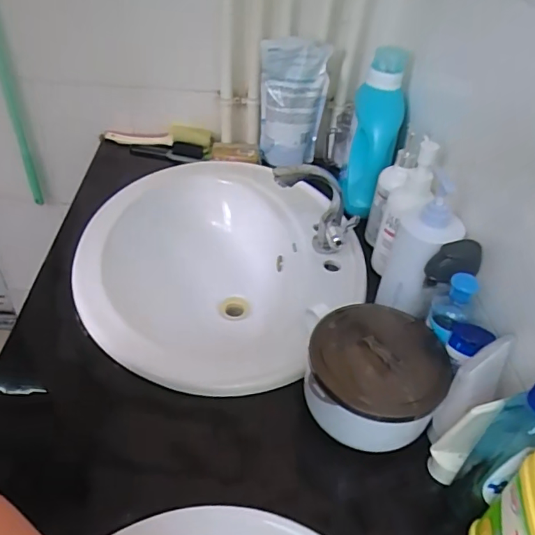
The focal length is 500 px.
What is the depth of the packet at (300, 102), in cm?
97.4
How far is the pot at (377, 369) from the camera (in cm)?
57.9
